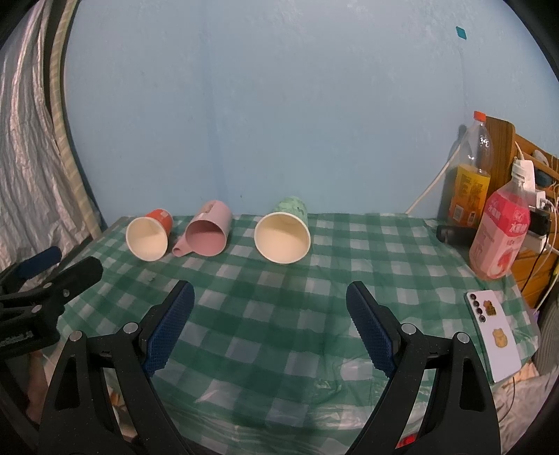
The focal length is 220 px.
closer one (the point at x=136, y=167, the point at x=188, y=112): The point at x=188, y=112
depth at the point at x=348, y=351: 199 millimeters
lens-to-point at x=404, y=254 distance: 326 millimeters
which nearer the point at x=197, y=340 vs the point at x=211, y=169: The point at x=197, y=340
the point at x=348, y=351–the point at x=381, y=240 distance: 239 millimeters
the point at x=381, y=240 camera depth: 370 millimeters
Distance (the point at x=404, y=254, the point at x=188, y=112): 513 millimeters
